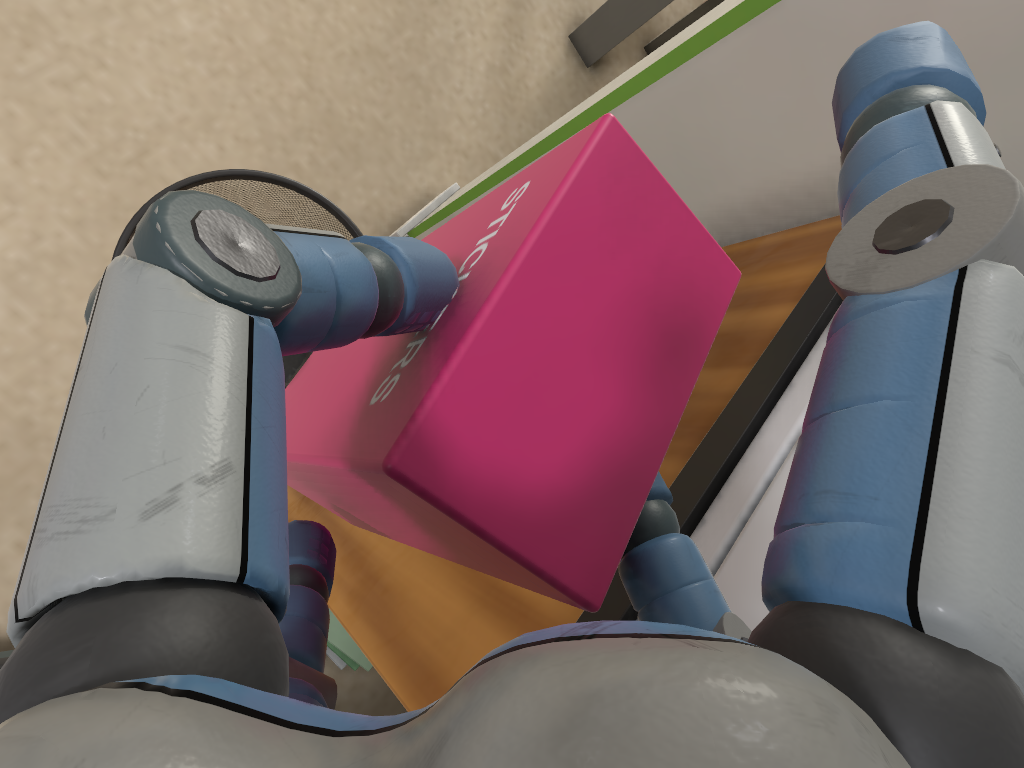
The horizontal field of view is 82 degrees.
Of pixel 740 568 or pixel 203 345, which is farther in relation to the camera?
pixel 740 568

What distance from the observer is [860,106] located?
0.327 feet

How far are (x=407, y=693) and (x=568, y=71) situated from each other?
116.6 cm

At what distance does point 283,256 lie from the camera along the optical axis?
8.7 cm

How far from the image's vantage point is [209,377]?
0.06 metres

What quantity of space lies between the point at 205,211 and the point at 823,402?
0.08m

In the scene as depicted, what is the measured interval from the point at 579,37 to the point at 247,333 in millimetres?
1273

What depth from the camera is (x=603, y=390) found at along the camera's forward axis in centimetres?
13.0

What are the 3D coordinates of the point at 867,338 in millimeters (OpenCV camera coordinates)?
(39, -5, 64)

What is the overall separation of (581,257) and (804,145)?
0.36 m

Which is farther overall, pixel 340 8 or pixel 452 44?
pixel 452 44

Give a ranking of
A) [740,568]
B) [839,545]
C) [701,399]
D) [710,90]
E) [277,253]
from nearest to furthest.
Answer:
[839,545], [277,253], [740,568], [701,399], [710,90]

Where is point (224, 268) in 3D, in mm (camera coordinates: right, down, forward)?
(-37, -15, 76)

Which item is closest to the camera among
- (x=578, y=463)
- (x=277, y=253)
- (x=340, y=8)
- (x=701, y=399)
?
(x=277, y=253)

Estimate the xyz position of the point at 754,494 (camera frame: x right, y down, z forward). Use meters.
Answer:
(0.107, 0.049, 0.259)

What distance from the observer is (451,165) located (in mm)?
1025

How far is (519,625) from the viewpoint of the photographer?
0.947 feet

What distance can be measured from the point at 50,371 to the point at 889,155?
2.993 ft

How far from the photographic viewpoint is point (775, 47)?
0.38 meters

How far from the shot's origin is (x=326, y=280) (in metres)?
0.10

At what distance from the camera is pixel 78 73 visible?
2.490 ft

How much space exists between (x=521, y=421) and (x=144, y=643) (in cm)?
7.9
